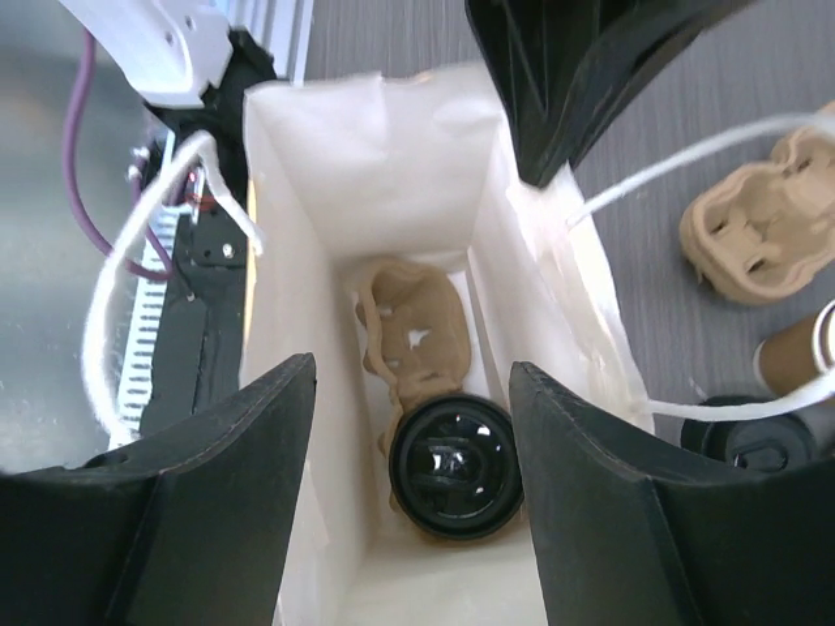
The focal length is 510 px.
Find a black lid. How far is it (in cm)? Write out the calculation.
Position in the image: (453, 463)
Edge pixels: (441, 397), (467, 539)
Span in pixels = sqrt((467 - 441)^2 + (539 - 397)^2) = 144 px
Physical span: about 8.6 cm
Distance from the camera = focal length * physical span / span in pixels = 510 * 8.6 / 144 = 30.5 cm
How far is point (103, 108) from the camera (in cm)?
50.8
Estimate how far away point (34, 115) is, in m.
0.504
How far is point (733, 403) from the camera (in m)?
0.411
